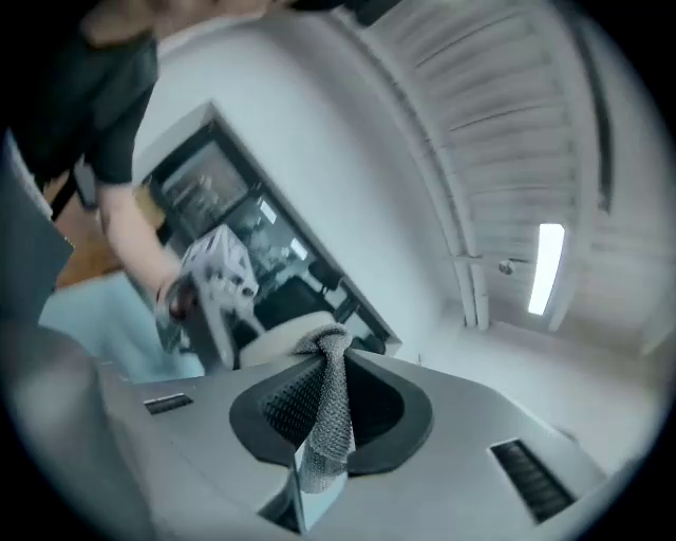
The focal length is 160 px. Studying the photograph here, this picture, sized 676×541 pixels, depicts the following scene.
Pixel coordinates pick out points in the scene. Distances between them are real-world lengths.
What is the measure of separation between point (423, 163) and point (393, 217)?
827 mm

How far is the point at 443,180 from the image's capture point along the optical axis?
1.29m

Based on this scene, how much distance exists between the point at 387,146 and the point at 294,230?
183.3 centimetres

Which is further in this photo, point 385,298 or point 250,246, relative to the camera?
point 385,298

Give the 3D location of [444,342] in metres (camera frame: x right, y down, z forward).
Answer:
(2.209, 1.452, 2.766)

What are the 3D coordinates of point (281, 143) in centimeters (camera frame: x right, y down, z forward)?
(-59.5, -139.0, 138.7)

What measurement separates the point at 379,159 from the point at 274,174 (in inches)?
56.91

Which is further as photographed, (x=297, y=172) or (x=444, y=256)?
(x=444, y=256)

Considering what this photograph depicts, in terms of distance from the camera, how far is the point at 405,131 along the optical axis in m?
1.28

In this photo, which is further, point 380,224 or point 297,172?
point 380,224

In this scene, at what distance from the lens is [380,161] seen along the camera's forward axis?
1.91 meters

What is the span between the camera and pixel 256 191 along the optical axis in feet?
5.03

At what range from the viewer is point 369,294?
2.09 meters

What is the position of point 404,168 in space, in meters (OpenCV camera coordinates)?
(1.023, -1.585, 2.075)

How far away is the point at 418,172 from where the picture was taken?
4.866ft

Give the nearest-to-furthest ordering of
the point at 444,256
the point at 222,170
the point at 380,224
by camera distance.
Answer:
the point at 222,170 < the point at 380,224 < the point at 444,256

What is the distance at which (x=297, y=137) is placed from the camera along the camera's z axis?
144.1 cm

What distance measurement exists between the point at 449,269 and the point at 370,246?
6.746 feet

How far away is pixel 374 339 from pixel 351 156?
2767mm

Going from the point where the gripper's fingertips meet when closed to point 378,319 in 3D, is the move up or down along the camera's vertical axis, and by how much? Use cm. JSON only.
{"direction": "down", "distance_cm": 66.4}

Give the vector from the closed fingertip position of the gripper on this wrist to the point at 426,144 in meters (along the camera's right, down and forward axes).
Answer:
(0.845, -1.257, 1.034)

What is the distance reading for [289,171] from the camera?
148.3 centimetres

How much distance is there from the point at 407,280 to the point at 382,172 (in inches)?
64.66

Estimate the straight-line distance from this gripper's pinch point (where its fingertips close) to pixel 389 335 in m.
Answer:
2.83

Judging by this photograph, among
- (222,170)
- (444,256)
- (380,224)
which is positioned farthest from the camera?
(444,256)

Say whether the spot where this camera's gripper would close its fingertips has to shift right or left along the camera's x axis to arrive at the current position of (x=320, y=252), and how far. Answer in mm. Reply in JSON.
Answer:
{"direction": "left", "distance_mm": 182}

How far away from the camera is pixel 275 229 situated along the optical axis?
1.73 metres
